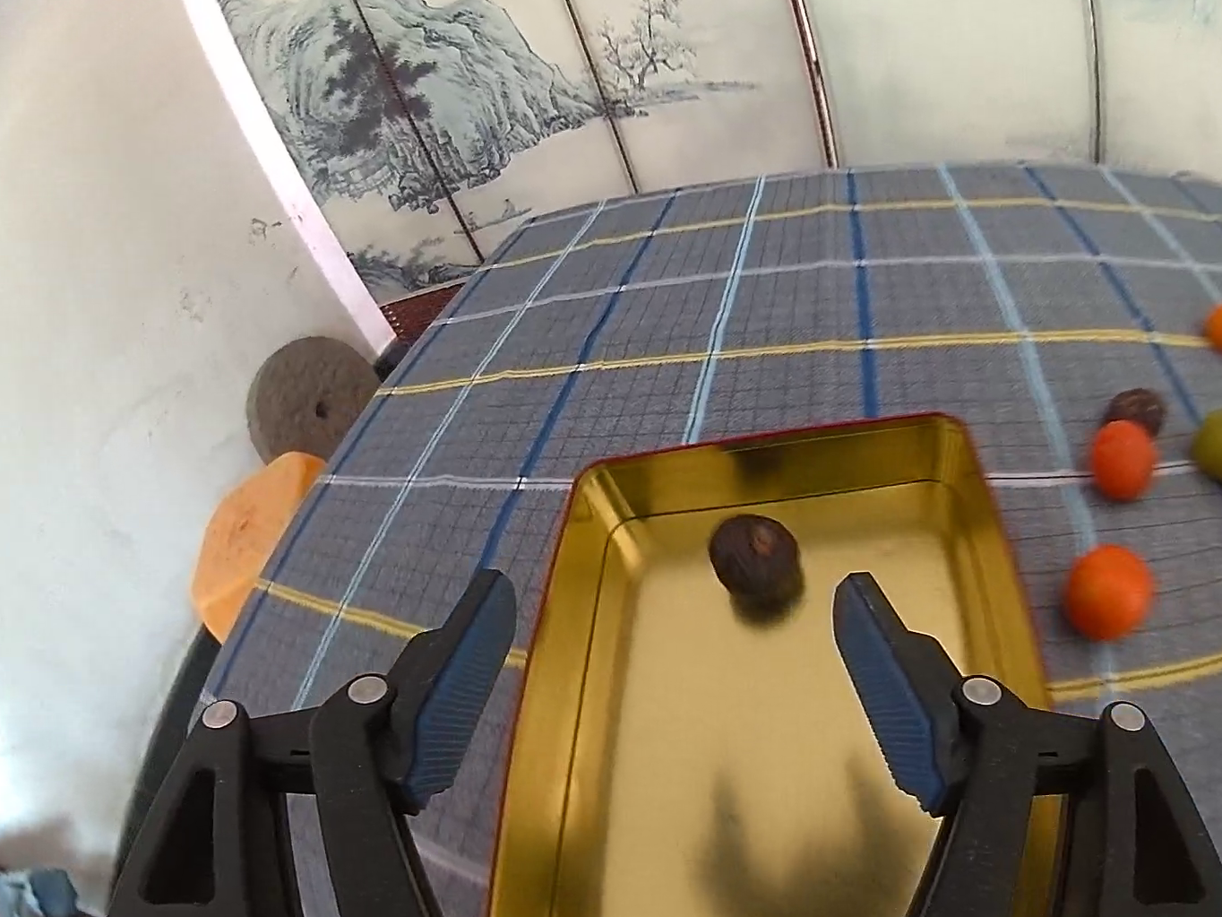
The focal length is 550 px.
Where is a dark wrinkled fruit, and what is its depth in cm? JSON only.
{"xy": [751, 551], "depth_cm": 21.7}
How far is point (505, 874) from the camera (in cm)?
13.1
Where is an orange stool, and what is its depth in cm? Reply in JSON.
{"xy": [253, 514], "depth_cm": 70.0}
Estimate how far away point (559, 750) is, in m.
0.19
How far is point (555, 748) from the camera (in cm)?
18.5
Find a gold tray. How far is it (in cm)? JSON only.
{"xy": [706, 822], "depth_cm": 16.8}
